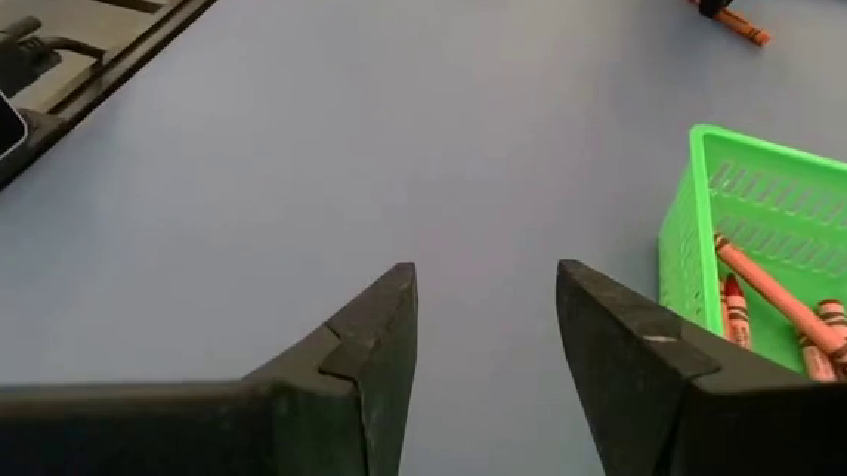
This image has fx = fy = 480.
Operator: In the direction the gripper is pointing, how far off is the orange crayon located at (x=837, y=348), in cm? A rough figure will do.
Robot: Only counting the approach direction, the orange crayon located at (x=837, y=348) is forward of the fingertip plane by 6 cm.
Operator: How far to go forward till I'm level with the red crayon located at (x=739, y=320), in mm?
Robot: For the fingertips to be even with the red crayon located at (x=739, y=320), the arm must advance 71 mm.
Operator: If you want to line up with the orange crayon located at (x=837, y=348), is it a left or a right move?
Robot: With the gripper as reference, the orange crayon located at (x=837, y=348) sits to the right.
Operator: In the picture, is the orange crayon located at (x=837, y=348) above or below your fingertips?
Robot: The orange crayon located at (x=837, y=348) appears below the fingertips in the picture.
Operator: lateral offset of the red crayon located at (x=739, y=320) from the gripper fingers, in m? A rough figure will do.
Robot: Lining my fingers up with the red crayon located at (x=739, y=320) takes a sideways move of 0.11 m to the right.
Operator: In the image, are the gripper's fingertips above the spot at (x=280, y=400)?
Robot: Yes.
